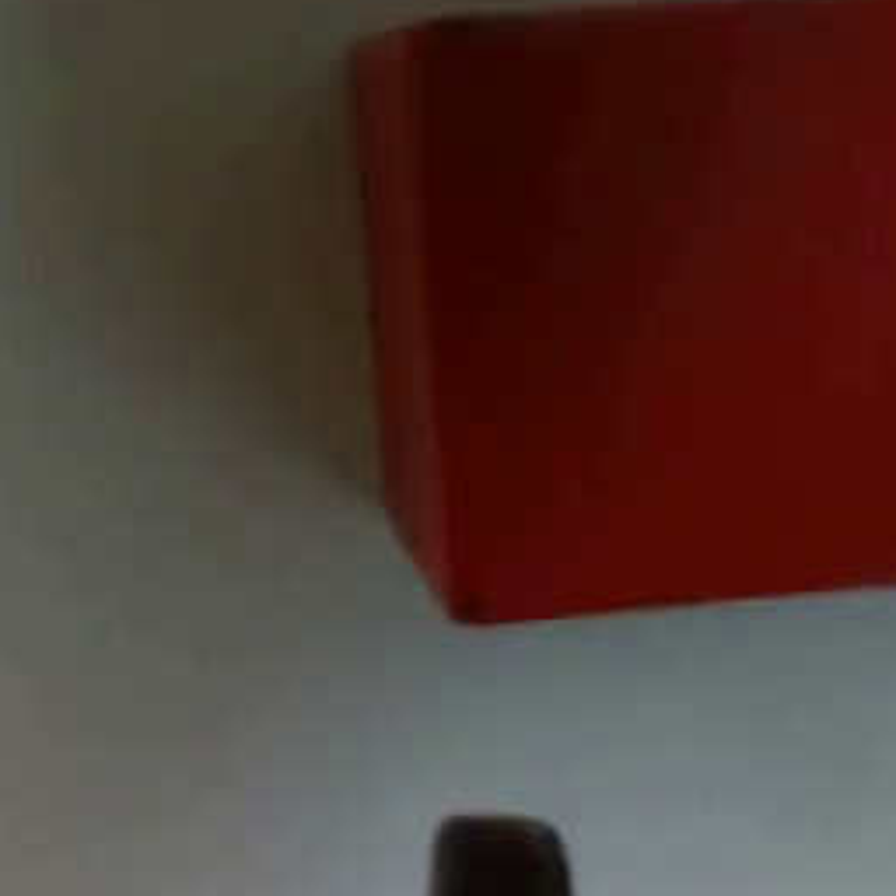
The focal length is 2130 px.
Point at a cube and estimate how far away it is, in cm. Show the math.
Position in the image: (701, 306)
Endpoints: (675, 4), (724, 600)
Size in pixels = sqrt((724 - 675)^2 + (600 - 4)^2) = 598 px
True size: about 5.0 cm
Distance from the camera = focal length * true size / size in pixels = 2130 * 5.0 / 598 = 17.8 cm
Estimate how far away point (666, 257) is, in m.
0.176
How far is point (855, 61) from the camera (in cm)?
17.5
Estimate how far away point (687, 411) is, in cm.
17.7
